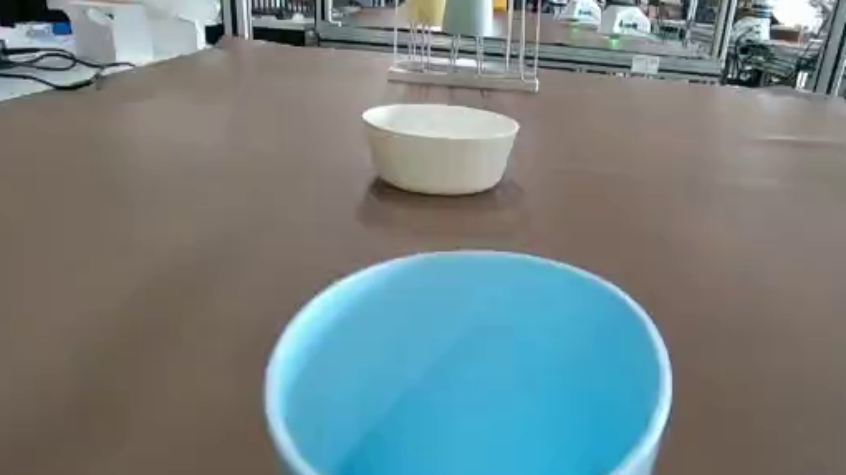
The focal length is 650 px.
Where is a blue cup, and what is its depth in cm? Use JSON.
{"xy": [471, 403], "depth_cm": 15.1}
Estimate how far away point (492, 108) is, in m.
0.82
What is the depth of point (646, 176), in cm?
57.8
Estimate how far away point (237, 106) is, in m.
0.70
